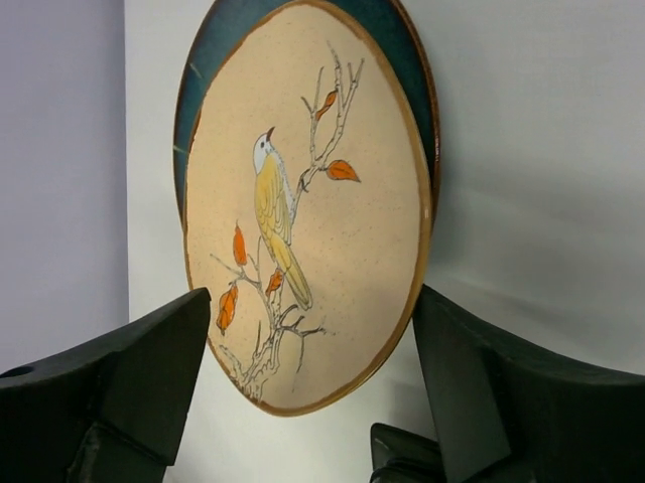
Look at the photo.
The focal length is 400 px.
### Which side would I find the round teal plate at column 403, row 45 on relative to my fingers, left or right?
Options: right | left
right

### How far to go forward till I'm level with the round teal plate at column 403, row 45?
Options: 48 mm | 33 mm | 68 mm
68 mm

